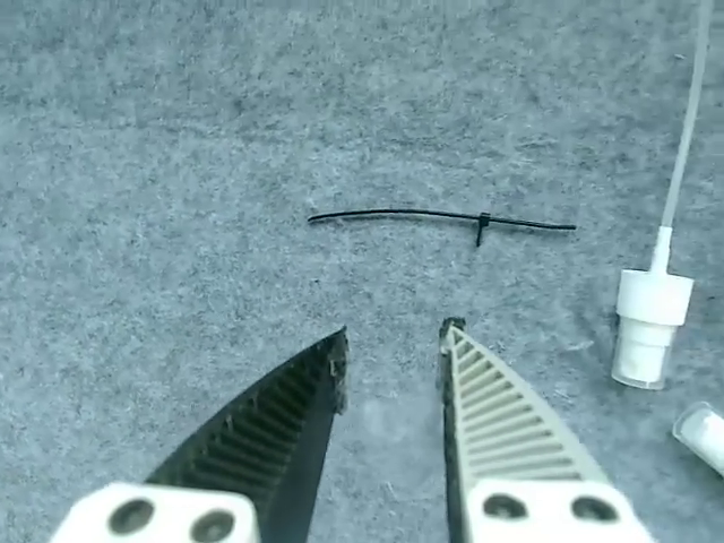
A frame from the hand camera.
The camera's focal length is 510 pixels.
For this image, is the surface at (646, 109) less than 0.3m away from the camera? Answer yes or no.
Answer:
Yes.
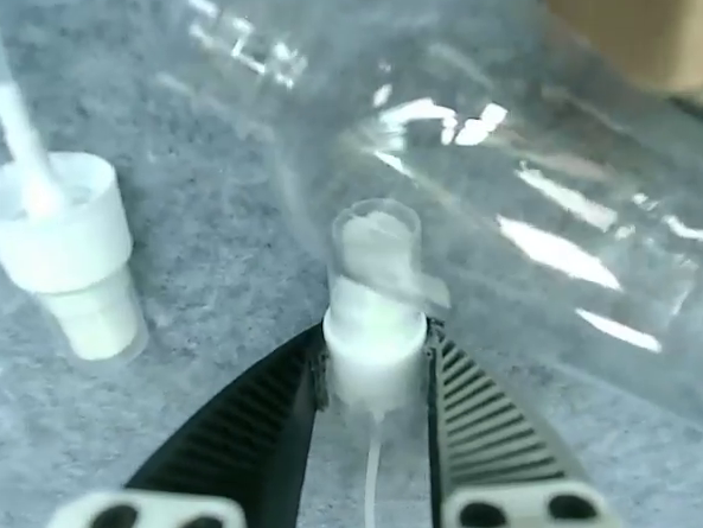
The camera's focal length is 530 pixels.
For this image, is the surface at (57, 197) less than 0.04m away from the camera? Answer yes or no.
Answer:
No.
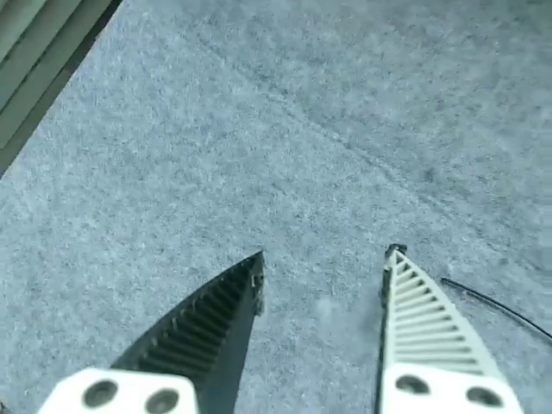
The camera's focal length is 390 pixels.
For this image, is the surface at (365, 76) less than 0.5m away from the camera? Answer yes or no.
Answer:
Yes.
